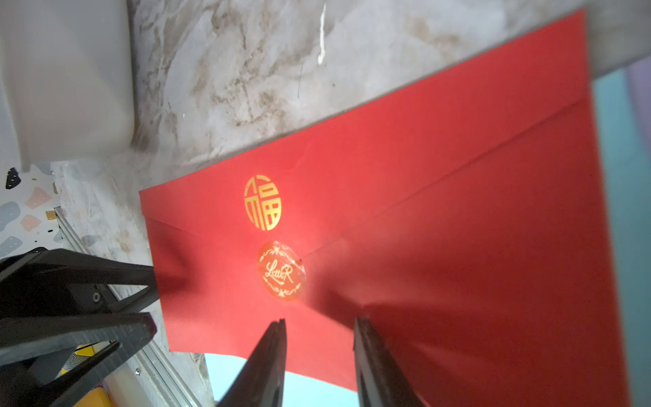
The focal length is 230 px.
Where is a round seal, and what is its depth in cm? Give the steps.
Pixel: (282, 271)
Opposite edges: (266, 244), (297, 298)
Size in the image = √((297 − 266)² + (298 − 244)²) = 62 px
Actual size ≈ 2.9 cm
Distance = focal length × actual size / size in the image = 230 × 2.9 / 62 = 10.8 cm
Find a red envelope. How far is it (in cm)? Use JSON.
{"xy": [440, 211], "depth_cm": 7.0}
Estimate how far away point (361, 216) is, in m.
0.085
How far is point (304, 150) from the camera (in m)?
0.095
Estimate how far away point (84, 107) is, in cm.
15.4
